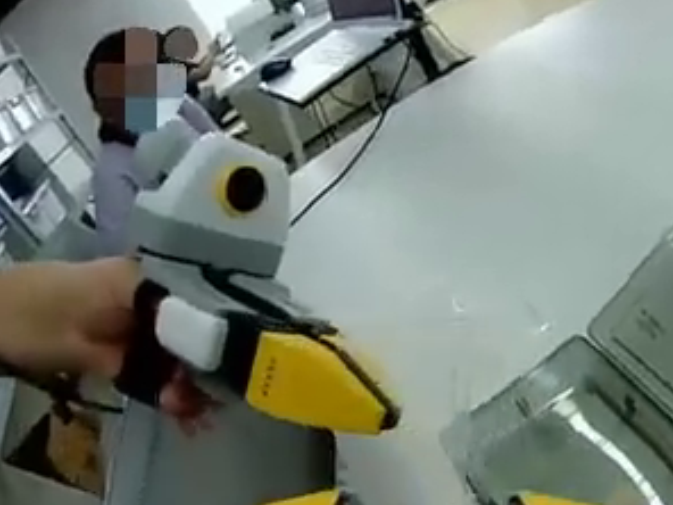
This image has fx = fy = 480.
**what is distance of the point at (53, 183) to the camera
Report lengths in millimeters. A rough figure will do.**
2451

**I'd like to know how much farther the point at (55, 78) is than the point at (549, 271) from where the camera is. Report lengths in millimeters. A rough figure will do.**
3245

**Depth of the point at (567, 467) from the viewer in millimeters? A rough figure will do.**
263

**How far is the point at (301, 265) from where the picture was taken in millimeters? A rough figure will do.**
616

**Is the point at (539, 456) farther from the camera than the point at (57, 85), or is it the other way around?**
point at (57, 85)

